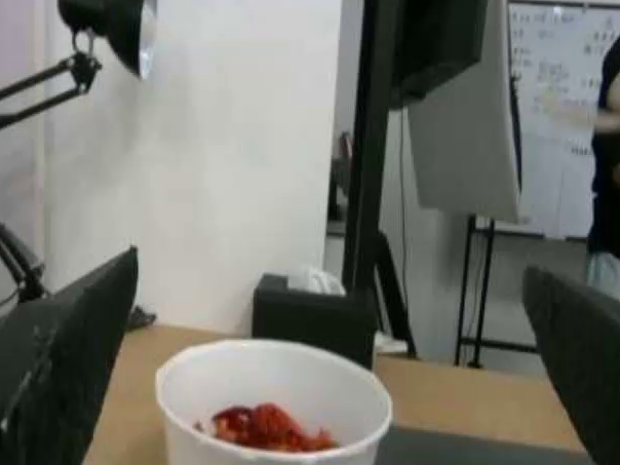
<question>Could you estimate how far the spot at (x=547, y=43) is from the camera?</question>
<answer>274.7 centimeters</answer>
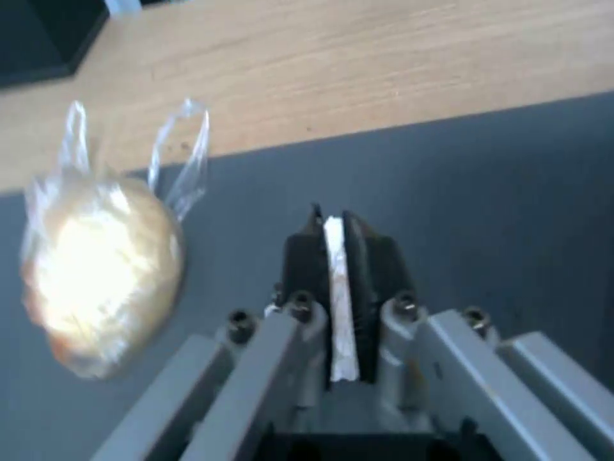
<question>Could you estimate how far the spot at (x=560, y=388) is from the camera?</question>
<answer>6.5 centimeters</answer>
